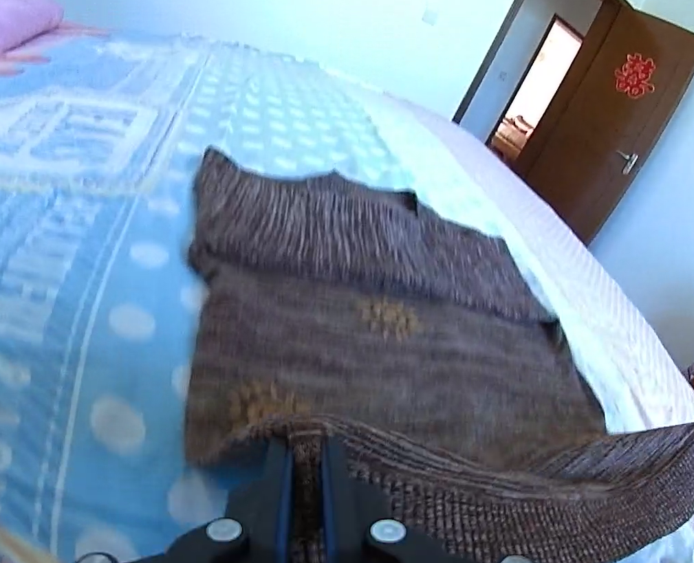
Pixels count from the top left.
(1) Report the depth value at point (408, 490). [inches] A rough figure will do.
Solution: 5 inches
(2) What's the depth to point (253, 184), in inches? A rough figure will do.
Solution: 16 inches
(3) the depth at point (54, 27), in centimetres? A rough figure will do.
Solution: 87 centimetres
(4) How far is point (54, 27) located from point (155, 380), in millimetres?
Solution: 1316 millimetres
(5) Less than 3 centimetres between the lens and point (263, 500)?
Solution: no
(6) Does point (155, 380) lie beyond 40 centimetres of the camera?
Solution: no
